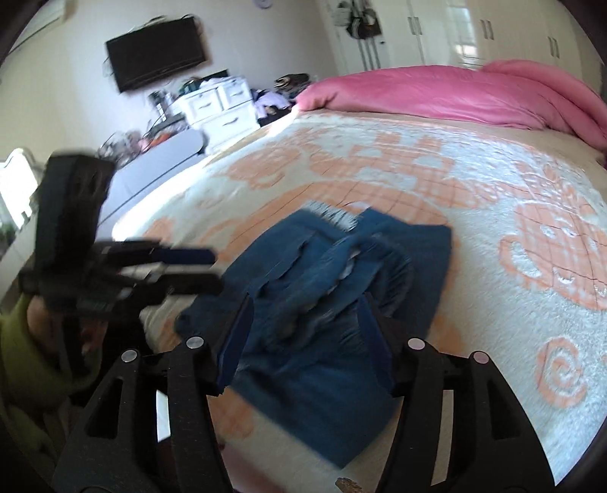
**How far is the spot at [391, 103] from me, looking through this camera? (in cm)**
67.9

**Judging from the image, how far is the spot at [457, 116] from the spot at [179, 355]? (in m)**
0.862

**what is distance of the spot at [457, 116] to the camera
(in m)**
0.557

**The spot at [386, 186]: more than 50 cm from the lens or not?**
No.

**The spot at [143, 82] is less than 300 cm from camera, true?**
Yes.

